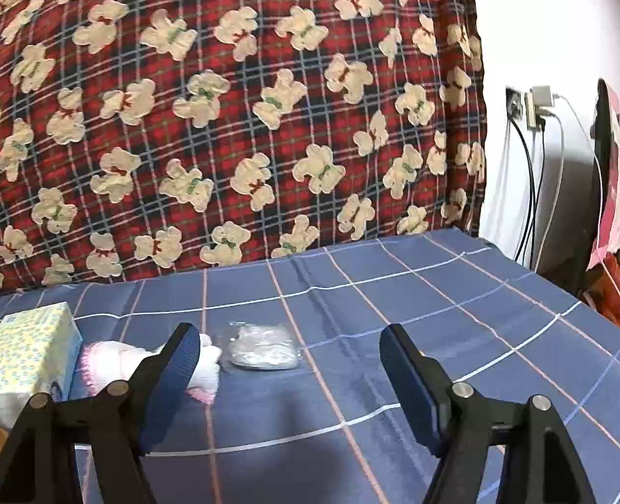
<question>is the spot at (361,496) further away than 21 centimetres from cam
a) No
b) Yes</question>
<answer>a)</answer>
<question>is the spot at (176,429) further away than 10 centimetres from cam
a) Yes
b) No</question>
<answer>a)</answer>
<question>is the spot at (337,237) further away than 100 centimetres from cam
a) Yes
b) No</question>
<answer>b)</answer>
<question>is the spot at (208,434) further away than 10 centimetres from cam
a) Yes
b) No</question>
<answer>a)</answer>
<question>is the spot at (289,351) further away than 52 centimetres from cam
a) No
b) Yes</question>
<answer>a)</answer>
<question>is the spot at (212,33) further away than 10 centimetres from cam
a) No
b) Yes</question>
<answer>b)</answer>
